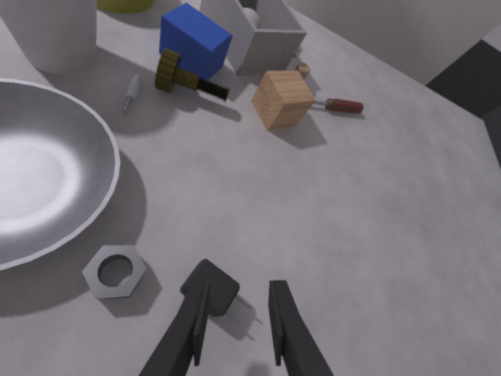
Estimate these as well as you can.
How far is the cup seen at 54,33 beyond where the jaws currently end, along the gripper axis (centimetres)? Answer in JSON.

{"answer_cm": 10.4}

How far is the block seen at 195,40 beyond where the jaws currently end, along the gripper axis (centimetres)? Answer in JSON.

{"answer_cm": 16.5}

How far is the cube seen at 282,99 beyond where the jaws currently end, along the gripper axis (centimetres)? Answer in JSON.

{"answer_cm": 15.6}

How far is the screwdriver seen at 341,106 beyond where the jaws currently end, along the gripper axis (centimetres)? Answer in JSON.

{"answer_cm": 24.2}

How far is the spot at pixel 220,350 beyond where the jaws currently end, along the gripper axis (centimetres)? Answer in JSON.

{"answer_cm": 3.2}

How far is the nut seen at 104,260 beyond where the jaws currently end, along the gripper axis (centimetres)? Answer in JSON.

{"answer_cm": 3.7}

